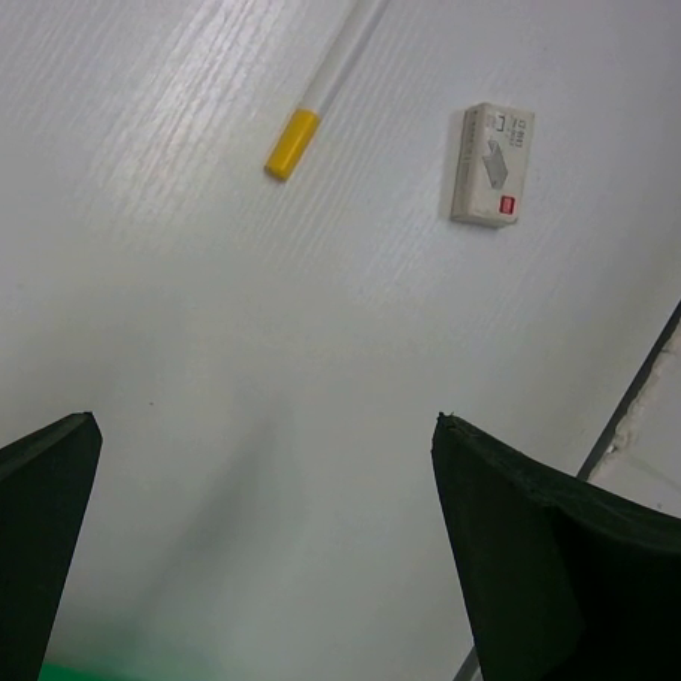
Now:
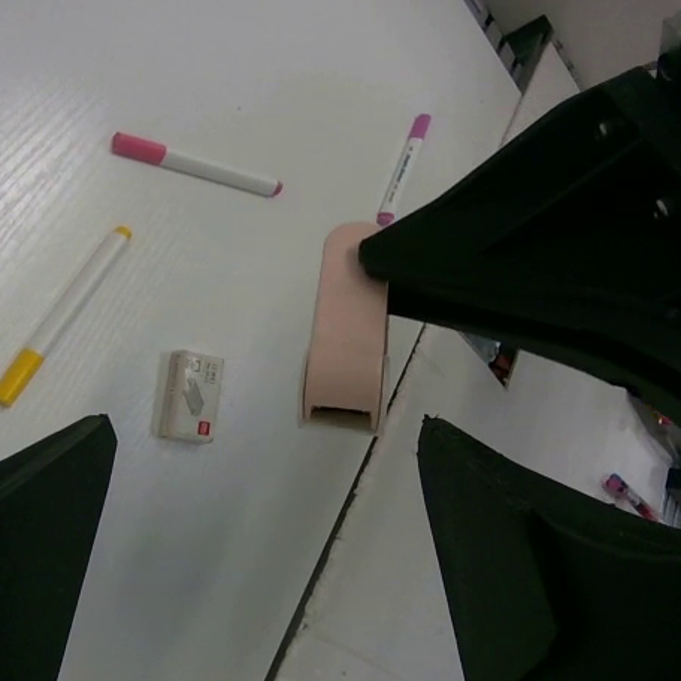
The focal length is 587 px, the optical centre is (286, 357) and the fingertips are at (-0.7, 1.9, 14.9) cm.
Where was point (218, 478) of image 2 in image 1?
[520, 270]
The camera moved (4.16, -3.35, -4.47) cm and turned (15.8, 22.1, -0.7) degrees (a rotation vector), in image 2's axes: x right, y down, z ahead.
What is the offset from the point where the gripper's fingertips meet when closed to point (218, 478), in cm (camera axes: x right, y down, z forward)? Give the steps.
In image 1: (520, 270)
Lens distortion: small
Without the rotation = (520, 270) rotated by (-15.8, -22.1, 0.7) degrees = (281, 437)
Parallax in x = 281 - 218 = 63 px
Pixels from centre = 281 - 286 = -5 px
Depth = (focal length * move right - pixels from centre * move ahead) / parallax = (587 * 4.16 - (-5) * (-4.47)) / 63 = (2441.92 - 22.35) / 63 = 2419.57 / 63 = 38.4 cm
Right of the camera = (x - centre x) * depth / focal length = (218 - 286) * 38.4 / 587 = -4.4 cm
Down from the camera = (y - centre y) * depth / focal length = (478 - 357) * 38.4 / 587 = 7.9 cm
Offset = (right, down, depth) - fingertips = (-4.4, 7.9, 38.4) - (-0.7, 1.9, 14.9) = (-3.7, 6.0, 23.5) cm
Between the fingers? no
